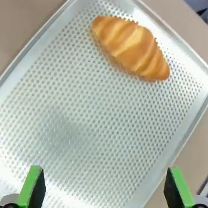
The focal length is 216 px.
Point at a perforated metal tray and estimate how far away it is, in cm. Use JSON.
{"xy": [34, 141], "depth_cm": 31.1}
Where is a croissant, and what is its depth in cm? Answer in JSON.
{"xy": [130, 47], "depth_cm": 29.8}
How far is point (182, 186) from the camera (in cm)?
10.7
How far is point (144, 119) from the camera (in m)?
0.351
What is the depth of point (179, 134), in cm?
36.6
